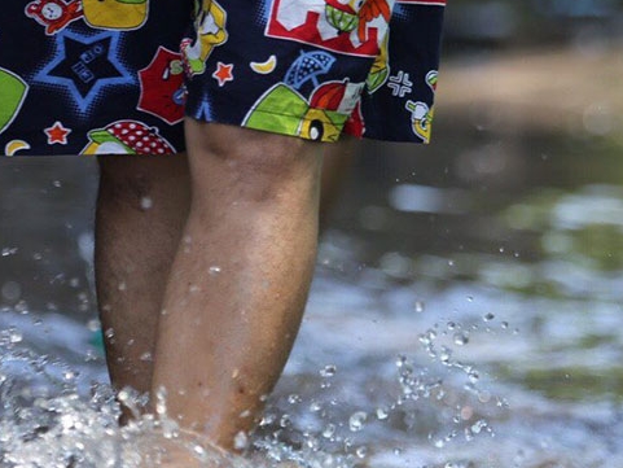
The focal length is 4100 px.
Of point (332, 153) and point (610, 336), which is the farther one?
point (610, 336)

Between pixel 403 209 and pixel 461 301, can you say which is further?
pixel 403 209

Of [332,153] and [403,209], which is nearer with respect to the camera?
[332,153]

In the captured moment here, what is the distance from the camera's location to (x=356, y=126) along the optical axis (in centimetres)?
422

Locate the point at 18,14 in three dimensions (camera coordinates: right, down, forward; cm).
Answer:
(-30, -23, 426)

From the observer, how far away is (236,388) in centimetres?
394

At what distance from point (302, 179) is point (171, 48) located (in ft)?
1.00

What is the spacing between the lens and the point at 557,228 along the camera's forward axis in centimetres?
928

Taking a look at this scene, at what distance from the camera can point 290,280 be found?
399cm

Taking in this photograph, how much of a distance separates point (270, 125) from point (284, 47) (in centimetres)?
8

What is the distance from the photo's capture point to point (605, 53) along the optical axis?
1884 cm

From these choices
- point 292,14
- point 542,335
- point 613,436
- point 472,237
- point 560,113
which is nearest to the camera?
point 292,14

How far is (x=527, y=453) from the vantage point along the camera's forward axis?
220 inches

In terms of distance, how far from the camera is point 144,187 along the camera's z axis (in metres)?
4.39

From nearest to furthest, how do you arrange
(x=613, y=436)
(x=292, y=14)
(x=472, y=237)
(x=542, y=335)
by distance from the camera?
(x=292, y=14), (x=613, y=436), (x=542, y=335), (x=472, y=237)

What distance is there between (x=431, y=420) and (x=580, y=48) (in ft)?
44.8

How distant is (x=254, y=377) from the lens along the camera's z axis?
3957mm

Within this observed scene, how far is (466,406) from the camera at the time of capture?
6.07m

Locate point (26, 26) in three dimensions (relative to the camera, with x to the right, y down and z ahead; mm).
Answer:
(-297, -216, 4271)

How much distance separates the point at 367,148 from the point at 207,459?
25.3 ft

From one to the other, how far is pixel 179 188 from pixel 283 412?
4.32 feet

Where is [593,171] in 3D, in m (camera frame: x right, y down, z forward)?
(0.78, -0.17, 11.36)

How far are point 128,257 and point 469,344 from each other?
101 inches
